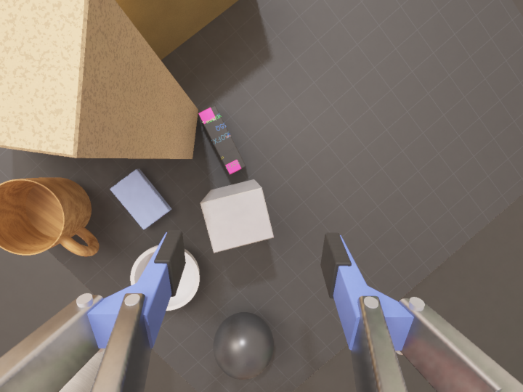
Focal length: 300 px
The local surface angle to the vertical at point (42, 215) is 90 deg.
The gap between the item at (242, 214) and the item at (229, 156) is 1.3 cm.
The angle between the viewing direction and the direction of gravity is 8 deg.
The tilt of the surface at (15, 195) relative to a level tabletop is 88 deg.
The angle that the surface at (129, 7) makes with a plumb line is 0 deg.
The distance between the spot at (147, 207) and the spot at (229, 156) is 10.6 cm.
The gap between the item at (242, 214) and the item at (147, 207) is 4.8 cm.
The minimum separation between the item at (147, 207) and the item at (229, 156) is 7.6 cm.
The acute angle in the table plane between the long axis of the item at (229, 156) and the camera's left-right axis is 63 deg.
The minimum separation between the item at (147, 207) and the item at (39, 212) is 2.8 cm.
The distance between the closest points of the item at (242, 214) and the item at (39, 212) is 12.4 cm.
